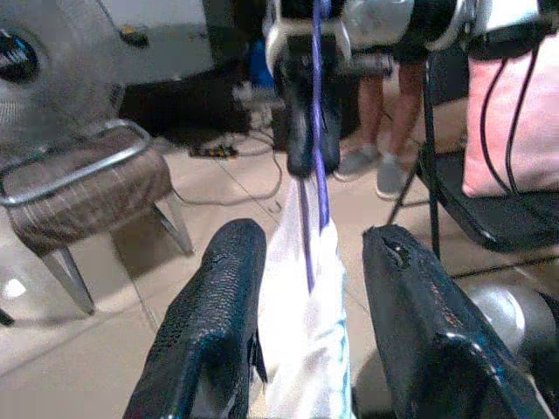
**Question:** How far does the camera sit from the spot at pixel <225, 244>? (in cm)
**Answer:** Estimated at 8.0 cm.

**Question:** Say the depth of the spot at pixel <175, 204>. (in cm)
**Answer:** 114.2 cm.

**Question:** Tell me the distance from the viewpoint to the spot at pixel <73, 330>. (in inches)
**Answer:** Roughly 41.8 in from the viewpoint.

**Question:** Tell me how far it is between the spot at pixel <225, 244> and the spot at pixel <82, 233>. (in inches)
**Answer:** Around 39.5 in, point to point.

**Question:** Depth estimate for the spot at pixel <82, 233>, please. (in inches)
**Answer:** 37.0 in, roughly.

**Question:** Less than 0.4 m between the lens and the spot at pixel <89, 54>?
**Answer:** no

